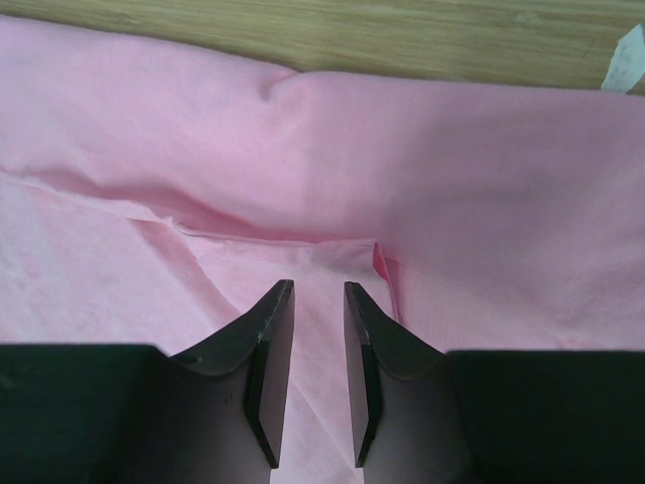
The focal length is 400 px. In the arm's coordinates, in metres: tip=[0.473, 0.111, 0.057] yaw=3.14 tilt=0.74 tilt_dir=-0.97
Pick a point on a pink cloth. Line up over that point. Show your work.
Pink cloth: at (177, 176)
Where the gripper would land: (348, 266)
Gap right in the image: about -0.109 m
Gap up in the image: about 0.031 m
Image right, in the arm's axes = (cos(yaw), sin(yaw)) = (cos(3.14), sin(3.14)) = (-1.000, 0.002)
Image up, in the arm's axes = (-sin(yaw), cos(yaw)) = (-0.002, -1.000)
Move = gap right * image right + gap up * image up = -0.109 * (-1.000, 0.002) + 0.031 * (-0.002, -1.000) = (0.109, -0.031) m
Target = tip + move = (0.473, 0.111) + (0.109, -0.031) = (0.582, 0.080) m
Length of the move = sqrt(0.109^2 + (-0.031)^2) = 0.113 m
Lined up already (within 0.02 m)? 0.113 >= 0.02, so no
